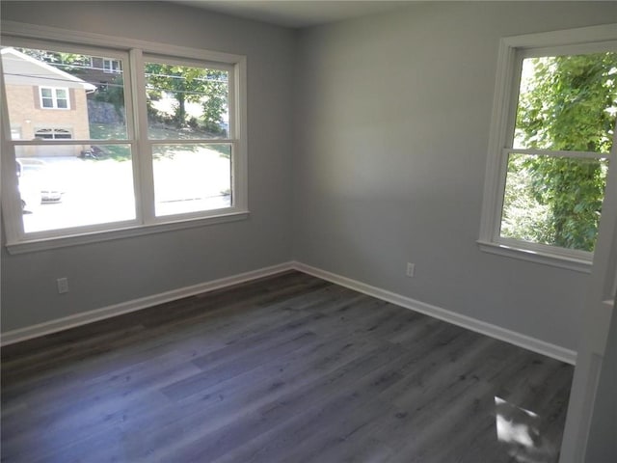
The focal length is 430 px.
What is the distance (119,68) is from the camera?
3.35 metres

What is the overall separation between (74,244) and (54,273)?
25 cm

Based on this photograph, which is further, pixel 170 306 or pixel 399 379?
pixel 170 306

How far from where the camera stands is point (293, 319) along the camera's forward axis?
3.59 meters

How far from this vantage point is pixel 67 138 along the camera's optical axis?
314cm

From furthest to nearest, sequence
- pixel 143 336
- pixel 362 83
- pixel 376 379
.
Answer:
pixel 362 83 > pixel 143 336 > pixel 376 379

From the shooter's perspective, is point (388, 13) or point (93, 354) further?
point (388, 13)

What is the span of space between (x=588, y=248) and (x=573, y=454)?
6.07 ft

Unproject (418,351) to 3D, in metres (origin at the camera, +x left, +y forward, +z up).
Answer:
(-0.81, 3.10, -0.88)

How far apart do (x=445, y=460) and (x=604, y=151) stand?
217cm

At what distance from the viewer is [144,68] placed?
11.3 feet

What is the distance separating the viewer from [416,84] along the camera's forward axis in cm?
353

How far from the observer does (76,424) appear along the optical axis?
227 cm

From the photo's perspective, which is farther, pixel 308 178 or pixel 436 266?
pixel 308 178

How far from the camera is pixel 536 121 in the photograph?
3.01 m

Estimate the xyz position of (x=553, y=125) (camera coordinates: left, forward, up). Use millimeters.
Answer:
(-1692, 2932, 728)

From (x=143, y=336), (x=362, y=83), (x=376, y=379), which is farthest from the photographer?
(x=362, y=83)

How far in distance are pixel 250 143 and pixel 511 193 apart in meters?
2.45

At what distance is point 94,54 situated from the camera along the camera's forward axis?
3.20 metres

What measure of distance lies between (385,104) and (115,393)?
304 cm

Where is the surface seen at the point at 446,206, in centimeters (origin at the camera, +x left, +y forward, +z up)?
(-114, 350, 20)

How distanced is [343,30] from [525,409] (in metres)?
3.40

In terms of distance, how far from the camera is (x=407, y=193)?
3746mm
